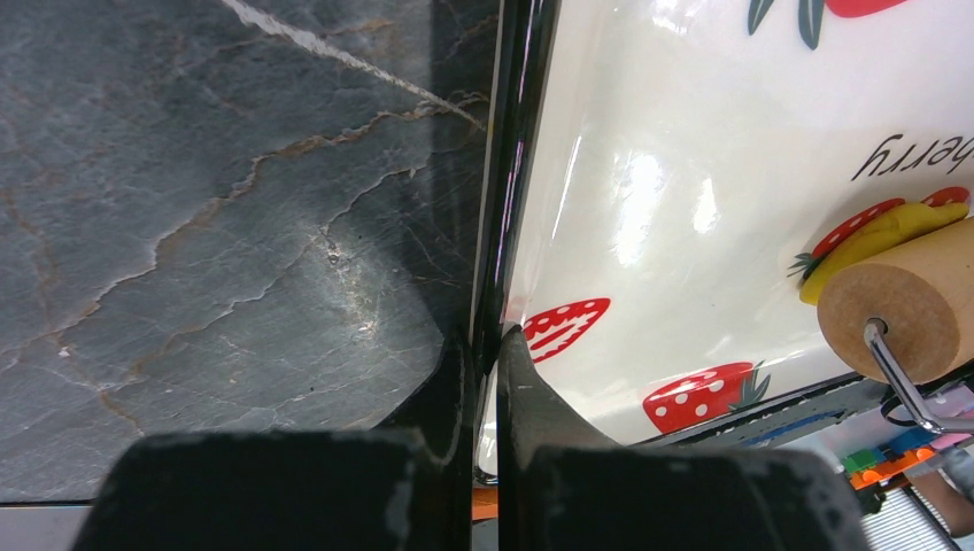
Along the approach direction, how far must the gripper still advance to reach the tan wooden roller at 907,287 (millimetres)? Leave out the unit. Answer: 9
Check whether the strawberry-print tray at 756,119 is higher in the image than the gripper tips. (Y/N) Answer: Y
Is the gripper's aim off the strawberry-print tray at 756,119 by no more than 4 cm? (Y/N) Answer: N
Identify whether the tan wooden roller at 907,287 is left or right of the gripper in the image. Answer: right
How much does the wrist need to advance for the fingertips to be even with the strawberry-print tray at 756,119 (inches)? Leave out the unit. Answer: 0.9
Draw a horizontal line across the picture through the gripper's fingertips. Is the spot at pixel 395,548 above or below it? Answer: below
